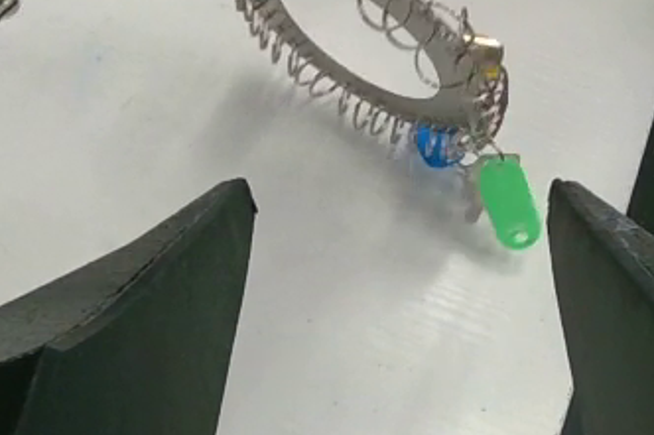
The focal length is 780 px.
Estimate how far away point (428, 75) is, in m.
0.447
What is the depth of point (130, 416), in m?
0.085
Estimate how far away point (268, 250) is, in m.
0.377
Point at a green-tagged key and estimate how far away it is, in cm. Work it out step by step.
Position in the image: (501, 176)
Edges: (485, 210), (531, 194)
Span in pixels = sqrt((531 - 485)^2 + (210 - 194)^2) = 49 px
Physical span: about 2.3 cm
Distance = focal length * physical span / span in pixels = 780 * 2.3 / 49 = 36.6 cm
